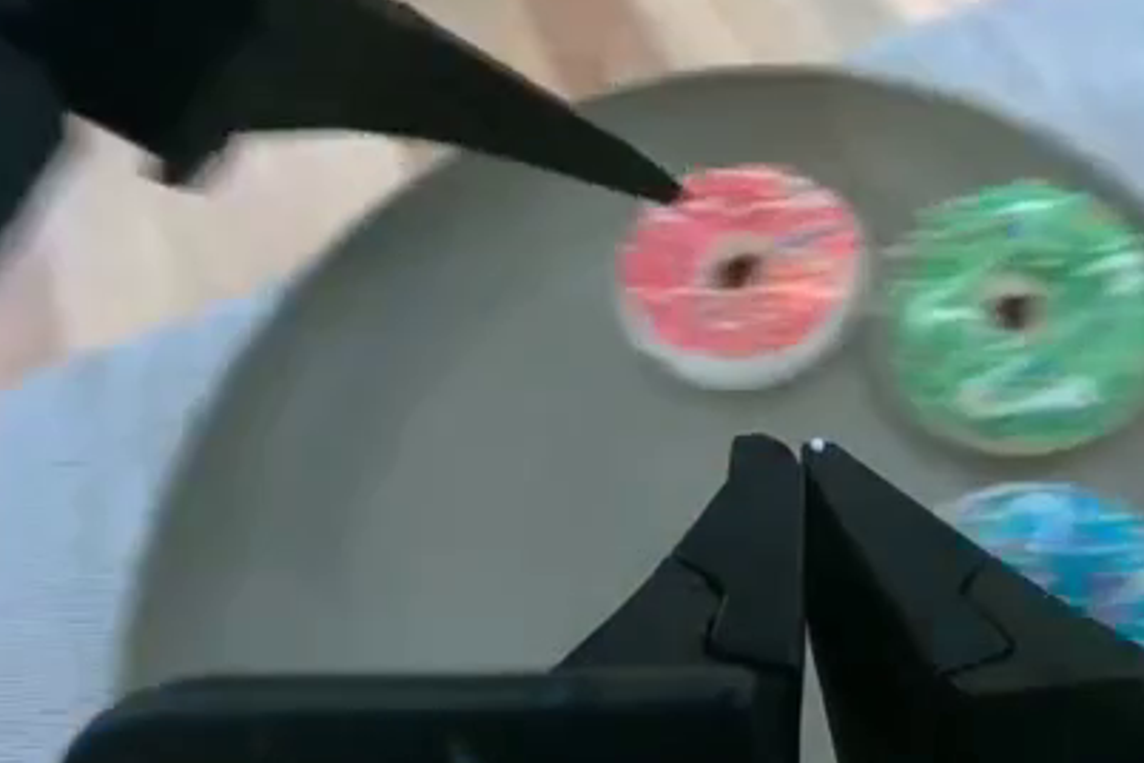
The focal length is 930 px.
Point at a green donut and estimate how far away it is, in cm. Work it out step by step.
Location: (1031, 314)
Edges: (1023, 183), (1035, 453)
Span in pixels = sqrt((1035 - 1023)^2 + (453 - 183)^2) = 270 px
True span ≈ 4.8 cm
Distance = focal length * true span / span in pixels = 930 * 4.8 / 270 = 16.5 cm
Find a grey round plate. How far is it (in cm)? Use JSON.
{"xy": [451, 471], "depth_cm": 18.2}
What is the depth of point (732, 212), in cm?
18.7
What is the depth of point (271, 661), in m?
0.16
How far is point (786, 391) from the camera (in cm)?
17.9
